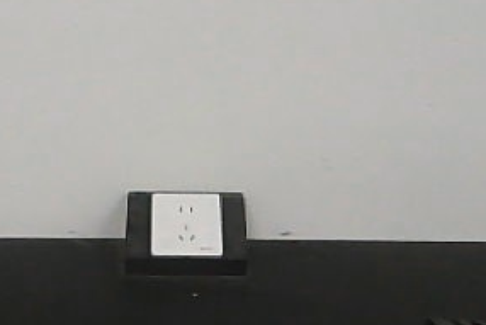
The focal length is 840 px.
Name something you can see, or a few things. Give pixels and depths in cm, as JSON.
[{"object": "black socket mounting box", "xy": [235, 261], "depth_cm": 99.2}]
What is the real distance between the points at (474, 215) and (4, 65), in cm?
62.1
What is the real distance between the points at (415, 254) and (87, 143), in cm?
43.2
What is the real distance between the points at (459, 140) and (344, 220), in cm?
17.1
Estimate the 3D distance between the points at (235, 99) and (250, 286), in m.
0.224
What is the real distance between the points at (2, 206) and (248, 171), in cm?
31.5
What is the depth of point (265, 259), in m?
1.036
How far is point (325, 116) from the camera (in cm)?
101.0
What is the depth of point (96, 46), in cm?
97.8
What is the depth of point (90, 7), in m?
0.955
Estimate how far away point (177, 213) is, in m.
1.020
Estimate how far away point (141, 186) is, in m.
1.056
